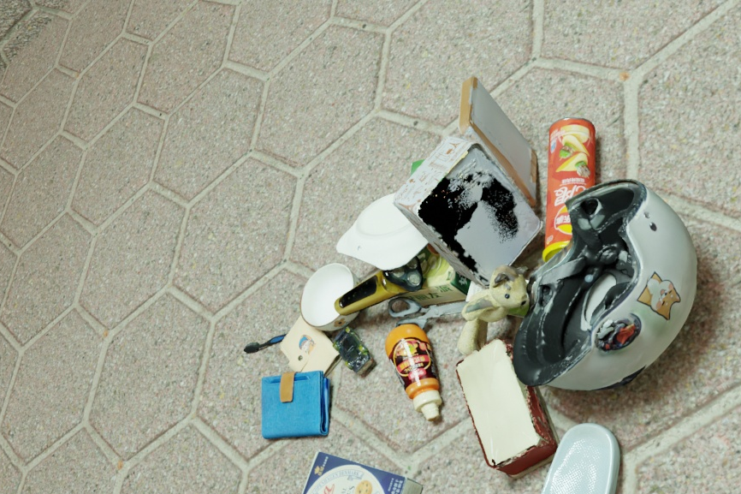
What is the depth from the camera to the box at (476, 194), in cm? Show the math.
Edge pixels: (472, 77), (486, 285)
Real size across the view ≈ 29.2 cm
Size in the image = sqrt((486 - 472)^2 + (285 - 77)^2) = 208 px
Focal length ≈ 790 px
Distance = focal length * real size / size in the image = 790 * 29.2 / 208 = 110.9 cm
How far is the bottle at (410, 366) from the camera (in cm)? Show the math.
Edge pixels: (395, 327), (439, 415)
Real size across the view ≈ 14.5 cm
Size in the image = sqrt((439 - 395)^2 + (415 - 327)^2) = 98 px
Distance = focal length * real size / size in the image = 790 * 14.5 / 98 = 116.9 cm
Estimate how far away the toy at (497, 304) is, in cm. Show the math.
Edge pixels: (457, 343), (527, 290)
Real size across the view ≈ 11.8 cm
Size in the image = sqrt((527 - 457)^2 + (343 - 290)^2) = 88 px
Distance = focal length * real size / size in the image = 790 * 11.8 / 88 = 105.9 cm
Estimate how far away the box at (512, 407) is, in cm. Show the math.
Edge pixels: (485, 345), (528, 470)
Real size across the view ≈ 17.5 cm
Size in the image = sqrt((528 - 485)^2 + (470 - 345)^2) = 132 px
Distance = focal length * real size / size in the image = 790 * 17.5 / 132 = 104.7 cm
